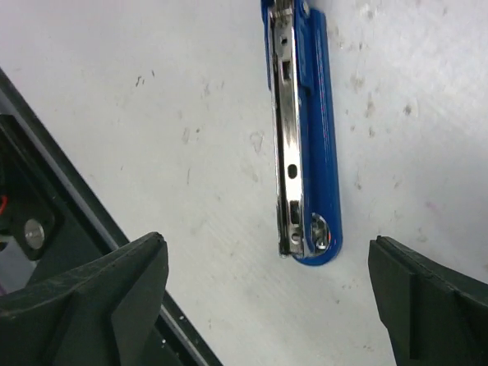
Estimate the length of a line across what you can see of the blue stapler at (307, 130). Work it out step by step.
Real size ≈ 3.5 cm
Endpoints: (275, 133), (333, 129)
Size in pixels = √((333 - 275)² + (133 - 129)²) = 58 px
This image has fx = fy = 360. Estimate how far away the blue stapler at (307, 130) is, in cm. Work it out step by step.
Distance from the camera = focal length × real size / size in pixels = 360 × 3.5 / 58 = 21.7 cm
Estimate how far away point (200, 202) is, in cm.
26.5
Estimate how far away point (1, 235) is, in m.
0.377
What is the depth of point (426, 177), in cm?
19.5
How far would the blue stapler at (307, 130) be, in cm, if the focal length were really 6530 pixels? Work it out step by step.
Distance from the camera = focal length × real size / size in pixels = 6530 × 3.5 / 58 = 394.1 cm
